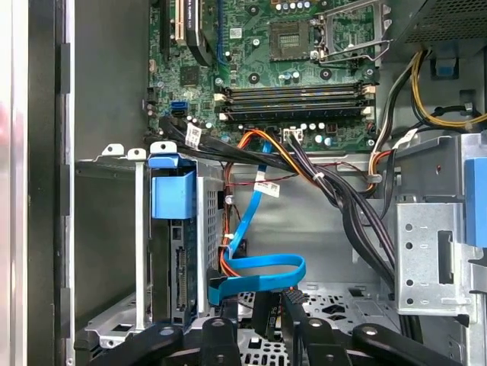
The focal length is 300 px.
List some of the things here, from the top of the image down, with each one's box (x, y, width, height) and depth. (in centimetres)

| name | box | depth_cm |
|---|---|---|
| green motherboard | [148, 0, 228, 152] | 32.3 |
| yellow cable | [412, 51, 75, 76] | 28.5 |
| blue plastic latch | [437, 66, 17, 11] | 30.7 |
| yellow cable | [251, 130, 65, 55] | 26.5 |
| orange cable | [219, 131, 34, 146] | 28.7 |
| black cable bundle | [380, 149, 17, 70] | 24.1 |
| blue plastic latch | [148, 154, 32, 15] | 18.5 |
| blue plastic latch | [464, 157, 23, 91] | 15.3 |
| blue plastic latch | [151, 172, 45, 48] | 18.8 |

